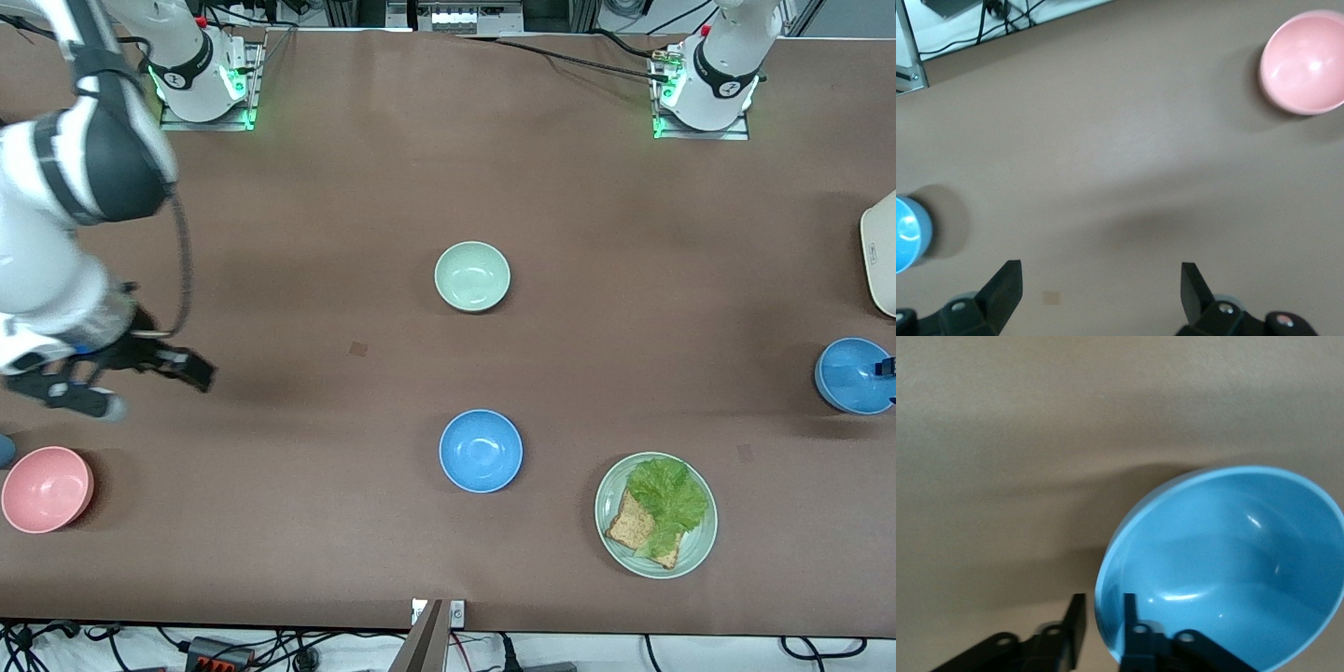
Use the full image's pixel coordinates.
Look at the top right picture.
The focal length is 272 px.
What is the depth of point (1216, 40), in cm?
42.6
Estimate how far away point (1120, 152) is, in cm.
44.7
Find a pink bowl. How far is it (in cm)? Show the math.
Location: (1306, 62)
Opposite edges: (1301, 14), (1301, 114)
Apparent span = 114 - 14 = 100 px
Actual span ≈ 13.7 cm
Distance = focal length * actual span / apparent span = 272 * 13.7 / 100 = 37.3 cm
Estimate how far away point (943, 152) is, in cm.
47.6
